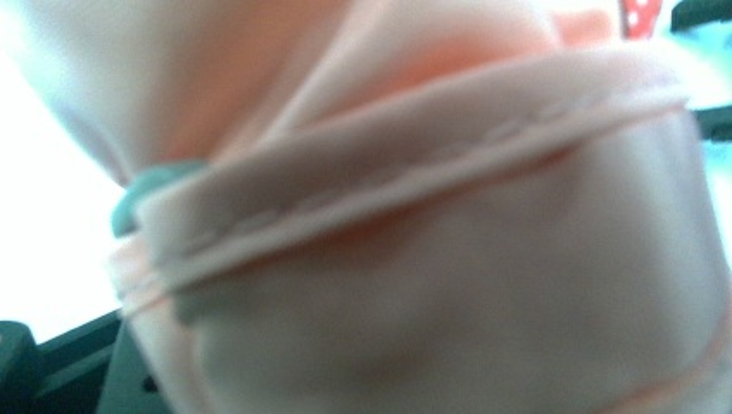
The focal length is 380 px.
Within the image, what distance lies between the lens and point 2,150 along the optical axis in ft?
0.62

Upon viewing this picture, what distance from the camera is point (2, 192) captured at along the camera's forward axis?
7.30 inches

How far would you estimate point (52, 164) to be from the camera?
7.51 inches
